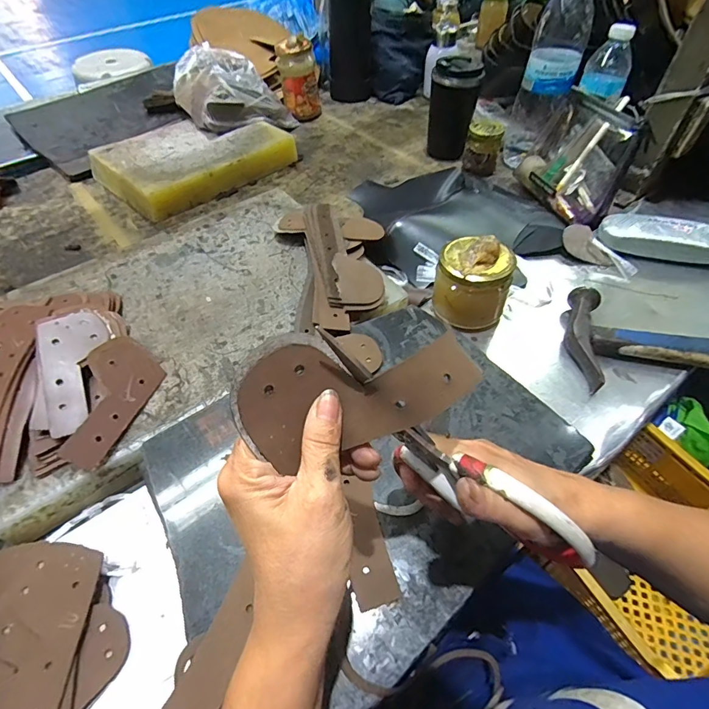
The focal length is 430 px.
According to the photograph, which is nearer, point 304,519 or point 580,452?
point 304,519

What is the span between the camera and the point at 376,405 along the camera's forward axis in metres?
0.219

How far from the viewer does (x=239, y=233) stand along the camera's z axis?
0.583m

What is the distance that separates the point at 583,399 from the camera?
1.458 ft

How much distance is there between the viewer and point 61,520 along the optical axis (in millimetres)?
383

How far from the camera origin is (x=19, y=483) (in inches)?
14.35

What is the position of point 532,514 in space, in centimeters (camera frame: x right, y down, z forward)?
(9.3, 8.4, 22.3)

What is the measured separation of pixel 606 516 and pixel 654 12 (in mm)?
796

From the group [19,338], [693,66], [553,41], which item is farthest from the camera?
[553,41]

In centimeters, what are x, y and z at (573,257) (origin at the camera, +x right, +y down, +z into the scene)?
(30.2, -13.4, 58.7)

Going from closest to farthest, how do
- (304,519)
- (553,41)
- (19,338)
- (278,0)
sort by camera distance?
1. (304,519)
2. (19,338)
3. (553,41)
4. (278,0)

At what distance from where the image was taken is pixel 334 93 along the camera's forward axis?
997 mm

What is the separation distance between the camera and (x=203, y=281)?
0.525m

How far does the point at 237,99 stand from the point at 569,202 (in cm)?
59.4

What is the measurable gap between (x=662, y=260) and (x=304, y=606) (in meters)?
0.640

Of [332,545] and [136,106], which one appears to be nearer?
[332,545]

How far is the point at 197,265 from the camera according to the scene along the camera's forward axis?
0.541m

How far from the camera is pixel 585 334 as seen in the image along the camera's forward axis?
0.464m

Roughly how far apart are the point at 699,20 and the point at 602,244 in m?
0.273

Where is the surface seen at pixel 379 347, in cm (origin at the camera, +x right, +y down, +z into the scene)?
(2.6, -0.7, 44.1)

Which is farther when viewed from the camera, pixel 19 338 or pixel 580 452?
pixel 19 338

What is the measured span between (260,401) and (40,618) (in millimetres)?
276

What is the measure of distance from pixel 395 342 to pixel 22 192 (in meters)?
0.742
